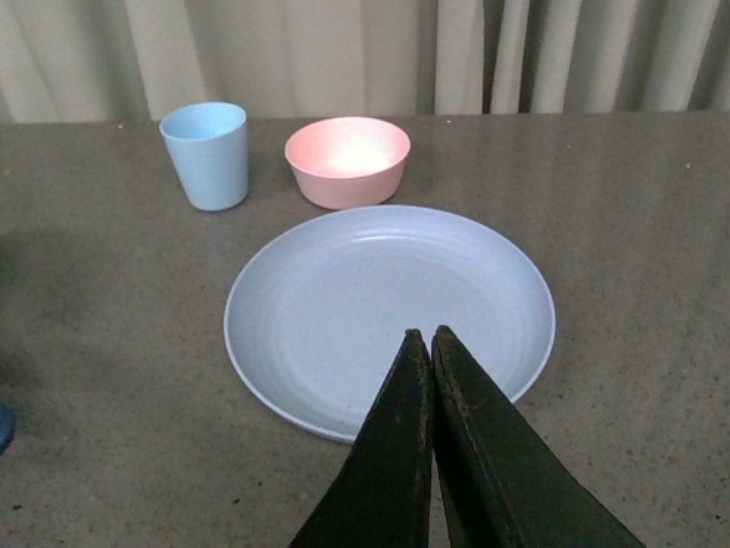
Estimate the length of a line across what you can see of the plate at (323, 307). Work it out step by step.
Actual span ~ 22.1 cm
Edge pixels: (230, 355), (542, 276)
Span in pixels = sqrt((542 - 230)**2 + (355 - 276)**2) = 322 px
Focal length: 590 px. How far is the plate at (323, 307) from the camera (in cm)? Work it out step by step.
Depth = focal length * actual span / span in pixels = 590 * 22.1 / 322 = 40.5 cm
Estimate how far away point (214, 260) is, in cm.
49.1
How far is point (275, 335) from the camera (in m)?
0.405
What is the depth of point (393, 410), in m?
0.077
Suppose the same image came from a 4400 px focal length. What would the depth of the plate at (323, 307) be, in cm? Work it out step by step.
Depth = focal length * actual span / span in pixels = 4400 * 22.1 / 322 = 302.0 cm
